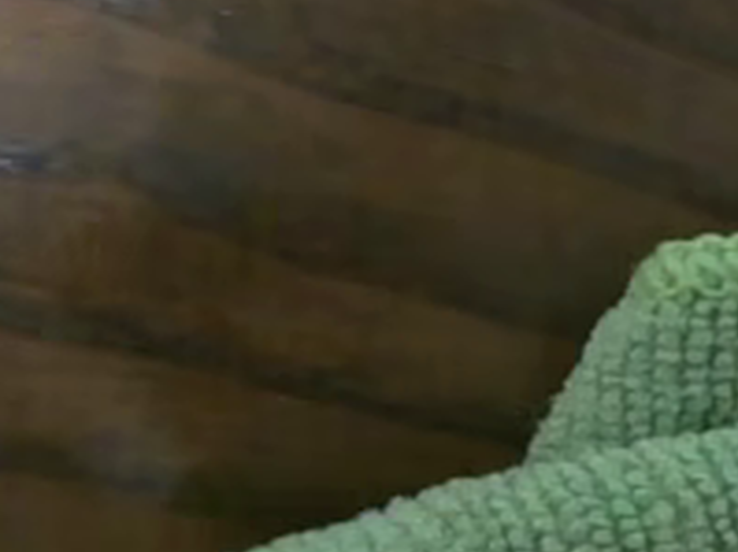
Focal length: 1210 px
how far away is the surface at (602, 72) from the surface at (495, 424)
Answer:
2.9 cm
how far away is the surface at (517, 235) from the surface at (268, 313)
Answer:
1.9 cm
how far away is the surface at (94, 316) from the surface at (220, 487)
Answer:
1.5 cm
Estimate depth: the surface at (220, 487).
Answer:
9.3 cm
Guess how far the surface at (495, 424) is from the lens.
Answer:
9.4 cm
